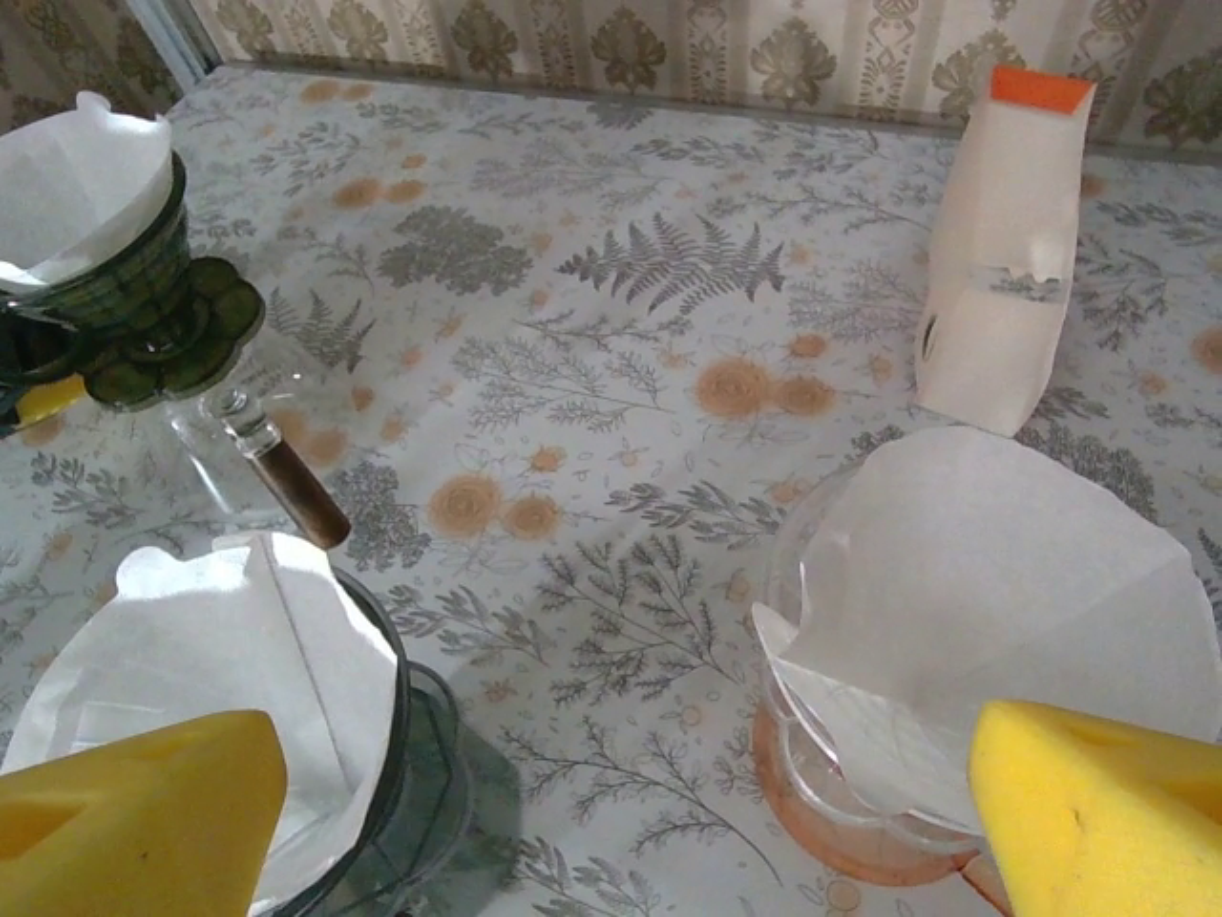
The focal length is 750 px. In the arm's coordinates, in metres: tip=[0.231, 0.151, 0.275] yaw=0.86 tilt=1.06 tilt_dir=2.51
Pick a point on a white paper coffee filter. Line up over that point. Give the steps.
White paper coffee filter: pixel (249, 625)
Going straight down, the gripper lands at: (709, 909)
Offset right in the image ≈ -0.125 m
Offset up in the image ≈ 0.063 m
Image right, in the arm's axes = (cos(yaw), sin(yaw)) = (cos(0.86), sin(0.86)) = (0.652, 0.758)
Image up, in the arm's axes = (-sin(yaw), cos(yaw)) = (-0.758, 0.652)
Move = offset right · image right + offset up · image up = -0.125 · (0.652, 0.758) + 0.063 · (-0.758, 0.652) = (-0.129, -0.054) m
New position = tip + move = (0.231, 0.151) + (-0.129, -0.054) = (0.102, 0.097) m
Distance to move = √((-0.129)² + (-0.054)²) = 0.140 m
Lined up to begin with (within 0.02 m)? 0.140 ≥ 0.02, so no
